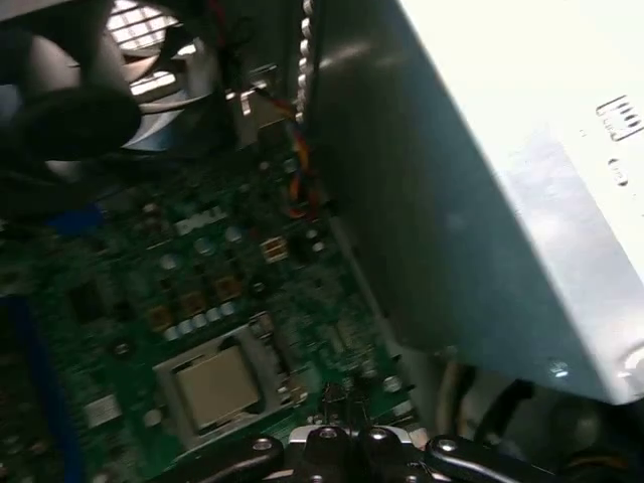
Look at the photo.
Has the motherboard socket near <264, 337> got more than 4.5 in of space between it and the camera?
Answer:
yes
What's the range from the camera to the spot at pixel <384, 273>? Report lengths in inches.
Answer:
about 7.9 in
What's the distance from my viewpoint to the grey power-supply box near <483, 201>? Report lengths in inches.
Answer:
about 3.7 in
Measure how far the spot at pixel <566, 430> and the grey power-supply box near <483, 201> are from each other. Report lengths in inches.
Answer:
about 8.2 in
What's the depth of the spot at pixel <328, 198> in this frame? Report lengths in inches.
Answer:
about 9.4 in
